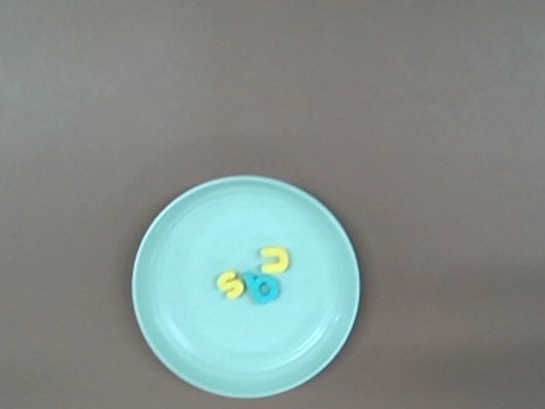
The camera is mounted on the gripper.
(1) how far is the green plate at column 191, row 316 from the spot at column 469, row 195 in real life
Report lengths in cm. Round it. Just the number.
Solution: 27
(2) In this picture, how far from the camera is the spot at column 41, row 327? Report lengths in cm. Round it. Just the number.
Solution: 56
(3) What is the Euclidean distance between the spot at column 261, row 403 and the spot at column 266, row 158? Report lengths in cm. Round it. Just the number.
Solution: 23
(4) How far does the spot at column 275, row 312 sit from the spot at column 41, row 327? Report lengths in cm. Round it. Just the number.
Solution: 22
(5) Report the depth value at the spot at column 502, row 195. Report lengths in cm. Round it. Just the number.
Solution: 54
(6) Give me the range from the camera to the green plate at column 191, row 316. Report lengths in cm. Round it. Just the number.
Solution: 55
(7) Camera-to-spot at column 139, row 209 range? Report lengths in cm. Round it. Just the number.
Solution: 55
